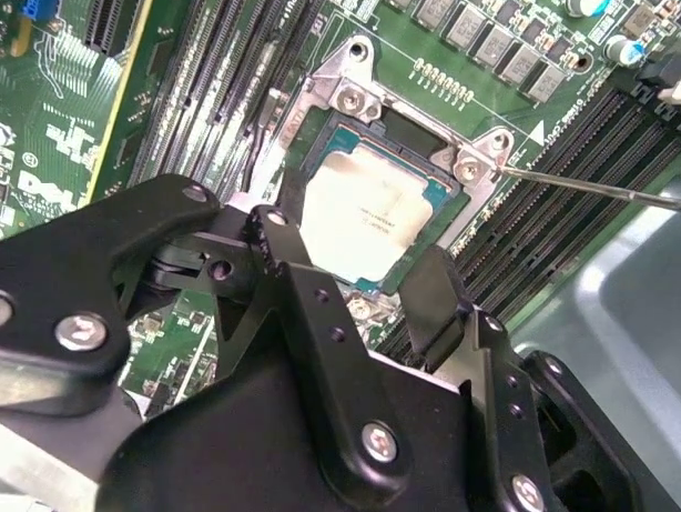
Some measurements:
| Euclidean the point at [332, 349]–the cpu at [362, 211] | 3.5 inches |
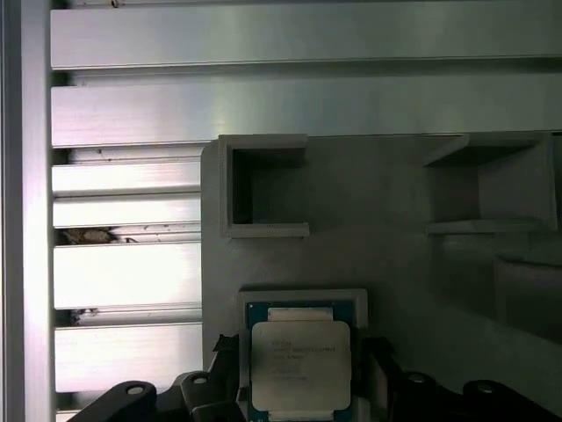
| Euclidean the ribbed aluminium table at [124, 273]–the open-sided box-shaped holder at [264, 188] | 3.2 inches |
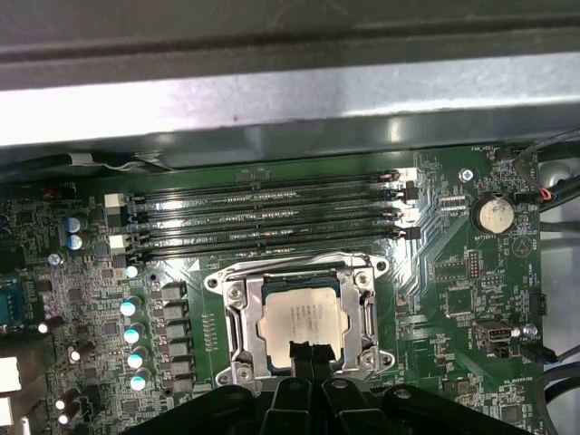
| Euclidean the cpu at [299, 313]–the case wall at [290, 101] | 6.4 inches |
